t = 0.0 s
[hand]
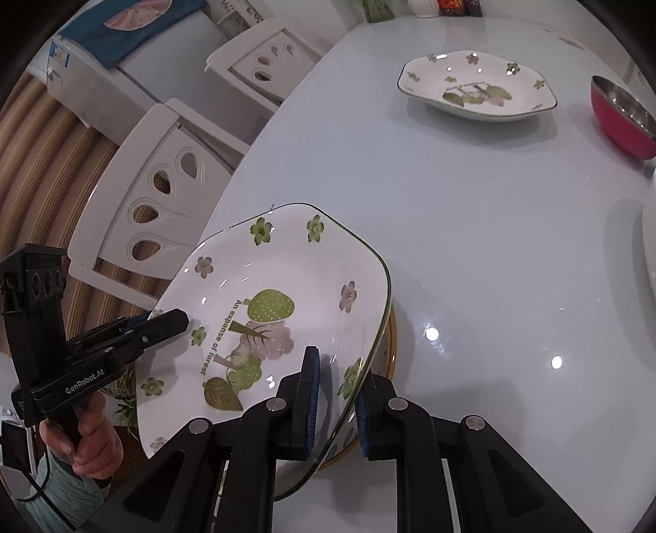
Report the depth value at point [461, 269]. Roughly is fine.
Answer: About 6 in
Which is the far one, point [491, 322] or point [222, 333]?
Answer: Point [222, 333]
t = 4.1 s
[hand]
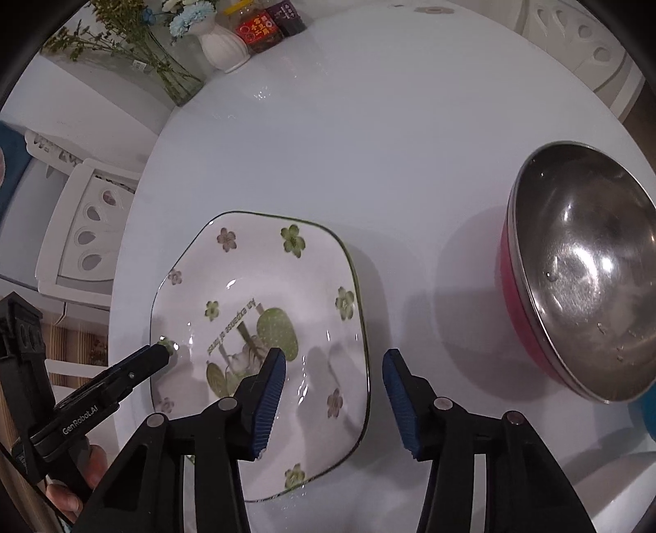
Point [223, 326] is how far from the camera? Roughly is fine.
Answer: About 7 in
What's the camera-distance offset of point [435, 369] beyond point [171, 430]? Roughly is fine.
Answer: About 2 in
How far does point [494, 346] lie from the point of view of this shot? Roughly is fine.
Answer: About 4 in
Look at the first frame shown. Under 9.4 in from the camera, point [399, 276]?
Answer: Yep
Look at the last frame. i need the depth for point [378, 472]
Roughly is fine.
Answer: About 5 in
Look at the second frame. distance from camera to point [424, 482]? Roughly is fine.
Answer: About 4 in
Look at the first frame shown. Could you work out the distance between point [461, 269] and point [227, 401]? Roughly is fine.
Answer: About 7 in
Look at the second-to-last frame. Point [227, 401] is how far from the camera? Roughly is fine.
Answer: About 6 in
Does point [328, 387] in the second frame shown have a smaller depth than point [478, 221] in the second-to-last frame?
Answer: Yep
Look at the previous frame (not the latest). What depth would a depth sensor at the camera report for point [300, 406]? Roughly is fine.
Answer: About 3 in
